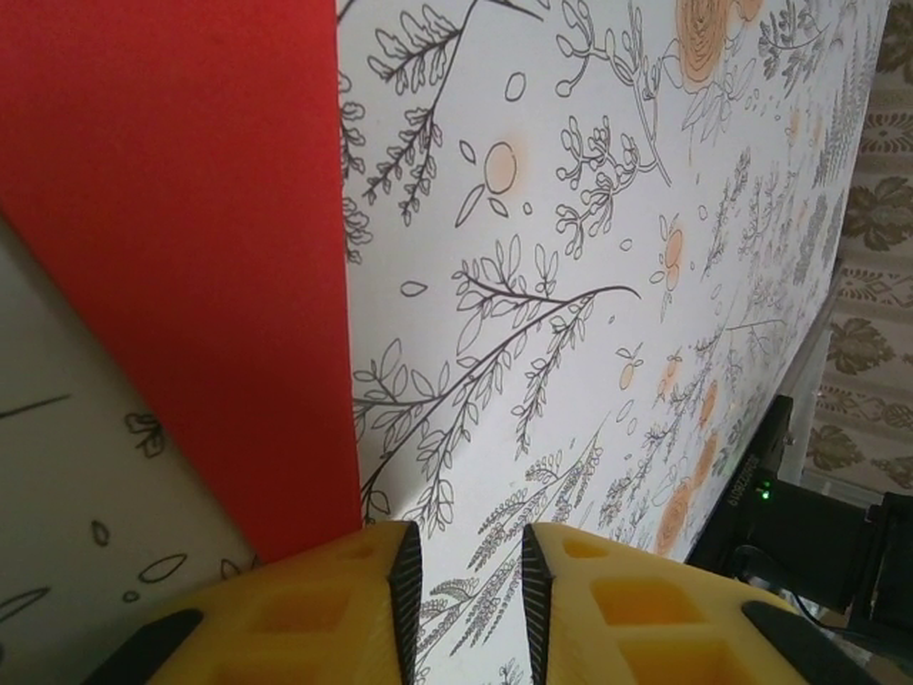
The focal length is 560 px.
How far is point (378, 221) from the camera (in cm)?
7.9
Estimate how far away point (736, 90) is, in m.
0.182
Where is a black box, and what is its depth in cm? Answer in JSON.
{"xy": [799, 535], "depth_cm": 31.7}
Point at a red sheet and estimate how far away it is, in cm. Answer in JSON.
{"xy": [173, 214], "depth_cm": 5.7}
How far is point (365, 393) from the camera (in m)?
0.085
